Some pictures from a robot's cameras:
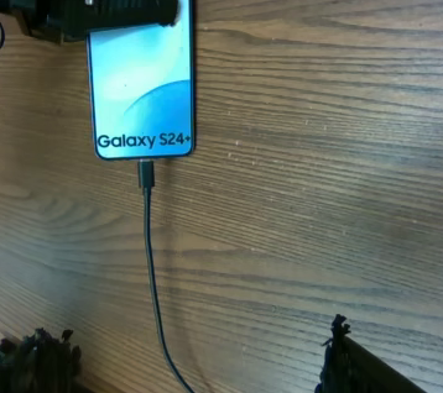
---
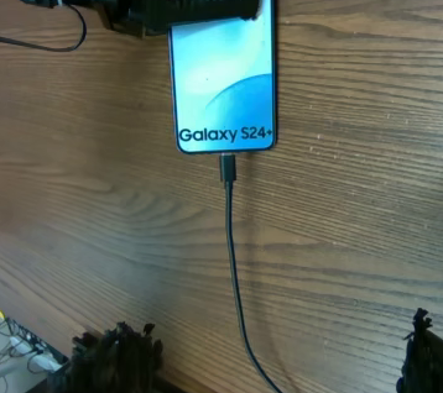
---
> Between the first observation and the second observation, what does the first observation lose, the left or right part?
Left
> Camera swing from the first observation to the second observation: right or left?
Left
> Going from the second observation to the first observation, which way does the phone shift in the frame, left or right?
Left
